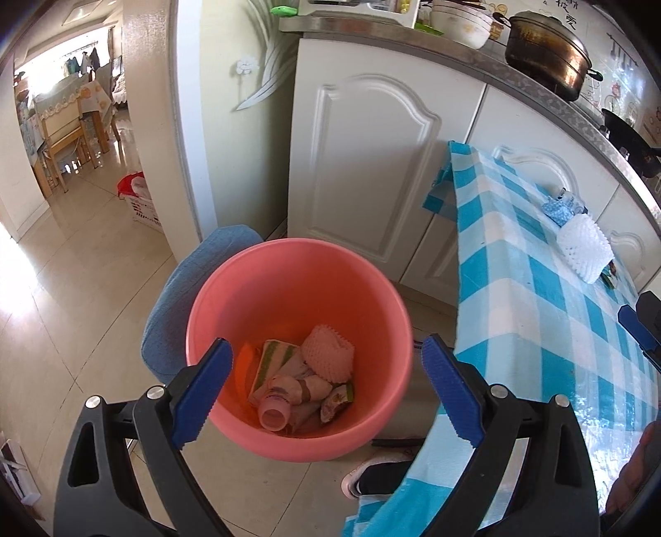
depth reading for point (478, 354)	158mm
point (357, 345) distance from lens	351mm
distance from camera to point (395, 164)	528mm
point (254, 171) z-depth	652mm
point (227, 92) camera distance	416mm
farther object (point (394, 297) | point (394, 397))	point (394, 297)
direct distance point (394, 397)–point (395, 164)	498mm
